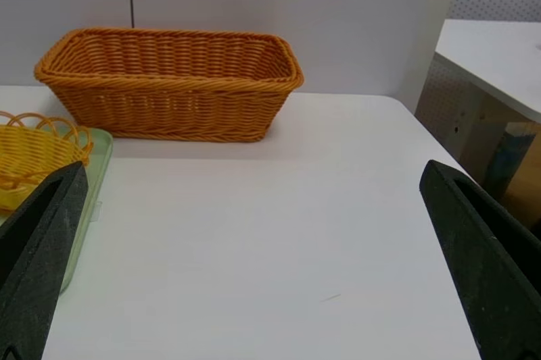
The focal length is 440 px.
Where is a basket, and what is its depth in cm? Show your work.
Position in the image: (179, 85)
Edge pixels: (40, 80), (293, 89)
Span in the image = sqrt((293 - 40)^2 + (89 - 80)^2) = 253 px
True span ≈ 26.2 cm
Distance from the camera = focal length * true span / span in the image = 440 * 26.2 / 253 = 45.6 cm
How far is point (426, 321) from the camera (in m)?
0.316
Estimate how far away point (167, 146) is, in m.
0.515
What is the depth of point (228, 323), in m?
0.308
